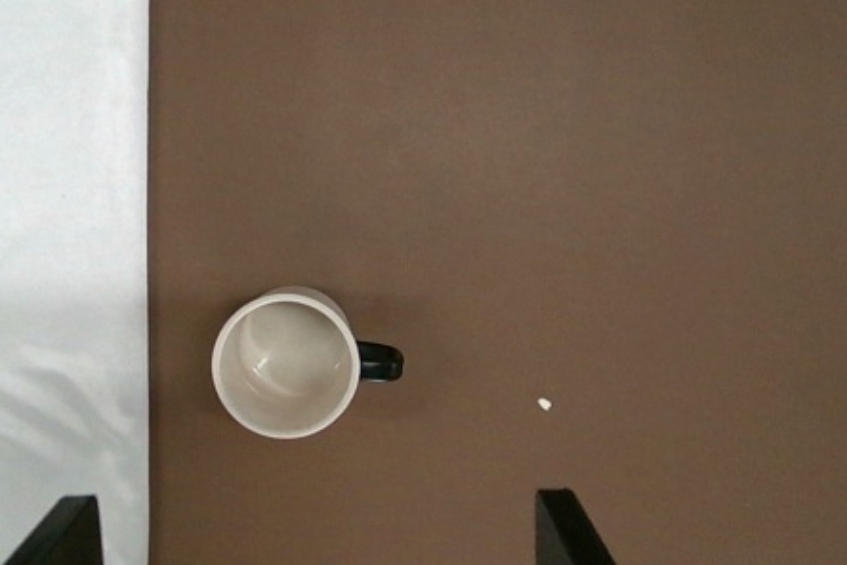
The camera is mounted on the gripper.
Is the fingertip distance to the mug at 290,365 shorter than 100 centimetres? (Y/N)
Y
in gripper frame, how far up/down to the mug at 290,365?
8.3 centimetres down
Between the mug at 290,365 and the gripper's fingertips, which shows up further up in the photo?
the mug at 290,365
